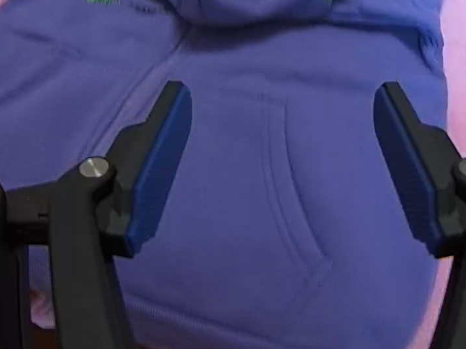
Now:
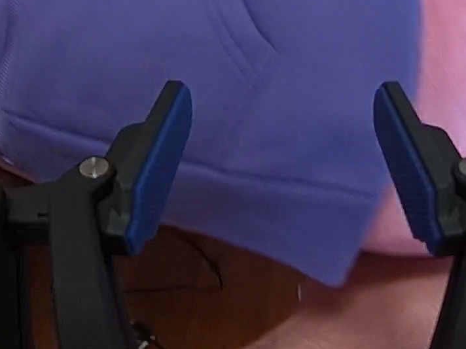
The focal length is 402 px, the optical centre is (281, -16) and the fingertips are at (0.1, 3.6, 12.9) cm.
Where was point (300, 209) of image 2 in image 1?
out of view
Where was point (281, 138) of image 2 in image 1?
[329, 325]
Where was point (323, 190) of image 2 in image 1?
out of view
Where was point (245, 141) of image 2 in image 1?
[301, 325]
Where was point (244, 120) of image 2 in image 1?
[302, 311]
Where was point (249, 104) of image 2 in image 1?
[306, 300]
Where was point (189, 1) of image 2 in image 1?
[261, 215]
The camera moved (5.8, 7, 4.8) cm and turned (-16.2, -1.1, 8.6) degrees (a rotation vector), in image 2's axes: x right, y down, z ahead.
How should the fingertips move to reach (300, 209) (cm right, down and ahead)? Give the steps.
In image 1: out of view, so can't triangulate
Depth: about 15.2 cm
Right of the camera: about 0.8 cm
Down from the camera: about 9.6 cm
Offset = (right, down, depth) - fingertips = (0.8, 9.6, 15.2) - (0.1, 3.6, 12.9) = (0.7, 6.0, 2.3) cm
Would the fingertips close on that exact spot? no
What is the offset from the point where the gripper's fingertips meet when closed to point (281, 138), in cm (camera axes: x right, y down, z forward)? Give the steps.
In image 1: (329, 325)
Lens distortion: too large to triangulate
Depth: about 16.6 cm
Right of the camera: about 0.0 cm
Down from the camera: about 6.7 cm
Offset = (right, down, depth) - fingertips = (0.0, 6.7, 16.6) - (0.1, 3.6, 12.9) = (-0.1, 3.1, 3.7) cm
Would the fingertips close on that exact spot? no
